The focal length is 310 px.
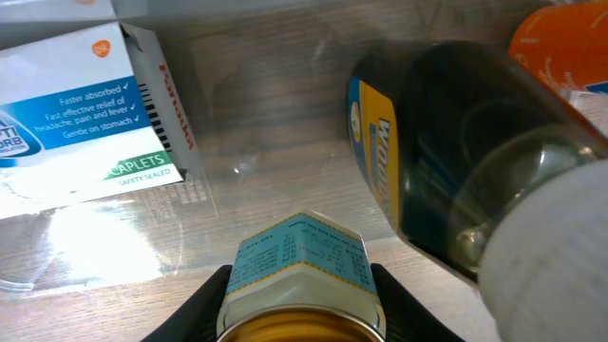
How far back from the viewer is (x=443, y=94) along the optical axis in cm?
6.1

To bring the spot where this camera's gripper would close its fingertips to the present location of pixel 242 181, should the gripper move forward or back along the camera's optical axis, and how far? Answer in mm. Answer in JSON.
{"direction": "forward", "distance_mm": 44}

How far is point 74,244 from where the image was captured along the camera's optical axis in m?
0.147

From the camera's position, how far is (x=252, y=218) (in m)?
0.148

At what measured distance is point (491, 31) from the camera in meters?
0.119

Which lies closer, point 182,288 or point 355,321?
point 355,321

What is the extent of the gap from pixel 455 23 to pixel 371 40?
0.033 metres

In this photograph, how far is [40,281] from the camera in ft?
0.509

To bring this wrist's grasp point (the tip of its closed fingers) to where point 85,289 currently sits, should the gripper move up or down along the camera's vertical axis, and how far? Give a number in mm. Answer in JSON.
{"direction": "down", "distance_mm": 28}

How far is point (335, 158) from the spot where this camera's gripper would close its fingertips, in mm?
60

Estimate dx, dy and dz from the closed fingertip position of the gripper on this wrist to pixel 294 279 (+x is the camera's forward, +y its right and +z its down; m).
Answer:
(-0.024, -0.002, -0.009)

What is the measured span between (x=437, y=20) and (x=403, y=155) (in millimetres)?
79

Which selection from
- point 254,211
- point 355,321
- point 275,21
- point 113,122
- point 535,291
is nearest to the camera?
point 535,291

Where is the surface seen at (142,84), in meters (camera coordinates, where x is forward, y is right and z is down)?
(0.090, -0.048, -0.026)

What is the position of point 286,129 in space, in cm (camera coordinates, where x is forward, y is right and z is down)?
(13.1, -0.8, -1.8)

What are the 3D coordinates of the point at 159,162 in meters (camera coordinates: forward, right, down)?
(0.098, -0.047, -0.003)

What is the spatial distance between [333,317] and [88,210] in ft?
0.417

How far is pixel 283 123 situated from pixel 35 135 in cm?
8.1

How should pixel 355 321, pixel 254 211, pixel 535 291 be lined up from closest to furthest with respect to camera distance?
pixel 535 291, pixel 355 321, pixel 254 211

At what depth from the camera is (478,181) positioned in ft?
0.161

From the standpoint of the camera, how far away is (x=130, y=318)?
0.559 ft

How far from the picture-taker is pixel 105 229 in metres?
0.144

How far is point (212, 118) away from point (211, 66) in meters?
0.020

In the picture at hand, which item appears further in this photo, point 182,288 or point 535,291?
point 182,288

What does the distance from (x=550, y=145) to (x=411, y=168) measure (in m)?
0.024

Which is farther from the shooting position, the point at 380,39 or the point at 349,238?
the point at 380,39

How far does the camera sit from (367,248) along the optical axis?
16.1 centimetres
